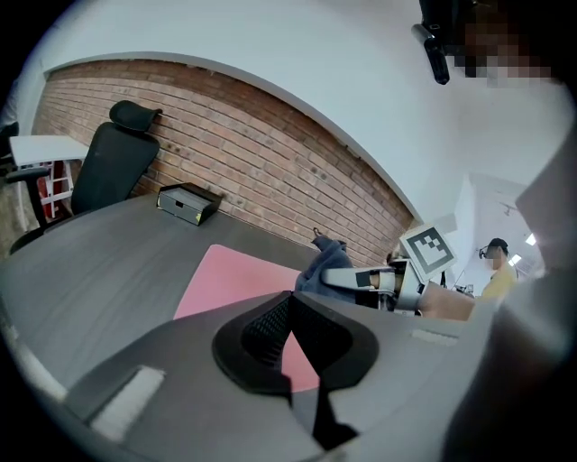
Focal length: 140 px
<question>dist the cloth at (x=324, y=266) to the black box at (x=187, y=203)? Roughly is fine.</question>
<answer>The vector from the cloth at (x=324, y=266) to the black box at (x=187, y=203) has a length of 52 cm.</answer>
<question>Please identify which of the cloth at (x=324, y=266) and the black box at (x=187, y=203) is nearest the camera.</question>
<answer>From the camera's viewpoint, the closer of the cloth at (x=324, y=266) and the black box at (x=187, y=203) is the cloth.</answer>
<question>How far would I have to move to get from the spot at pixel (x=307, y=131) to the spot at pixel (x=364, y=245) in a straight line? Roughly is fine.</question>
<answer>The estimated distance from the spot at pixel (x=364, y=245) to the spot at pixel (x=307, y=131) is 94 cm.</answer>
